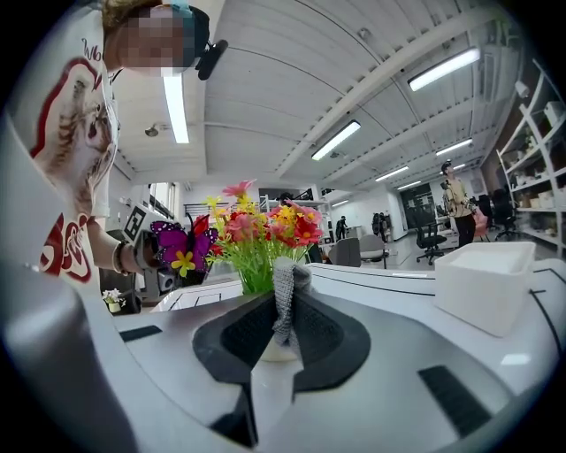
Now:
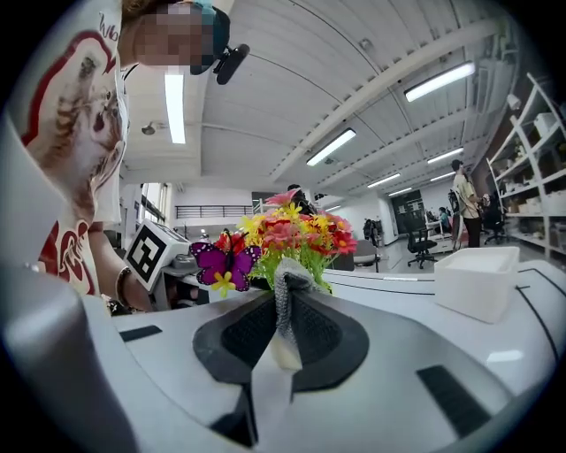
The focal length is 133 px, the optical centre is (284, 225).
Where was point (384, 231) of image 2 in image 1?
[393, 226]
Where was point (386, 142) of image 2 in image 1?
[392, 133]
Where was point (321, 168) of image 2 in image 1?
[327, 162]
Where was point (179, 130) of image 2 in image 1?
[181, 130]
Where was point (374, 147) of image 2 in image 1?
[381, 139]
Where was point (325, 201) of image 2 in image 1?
[333, 196]
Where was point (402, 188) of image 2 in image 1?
[411, 181]
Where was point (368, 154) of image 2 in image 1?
[375, 147]
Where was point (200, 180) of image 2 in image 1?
[206, 178]
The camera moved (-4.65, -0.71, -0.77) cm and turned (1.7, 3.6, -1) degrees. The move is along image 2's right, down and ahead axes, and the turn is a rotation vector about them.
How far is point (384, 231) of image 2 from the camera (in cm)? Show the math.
In image 1: (393, 226)
Lens distortion: too large to triangulate
Depth ≈ 453.0 cm
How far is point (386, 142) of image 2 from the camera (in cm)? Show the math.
In image 1: (392, 133)
Lens distortion: too large to triangulate
Depth ≈ 256.3 cm
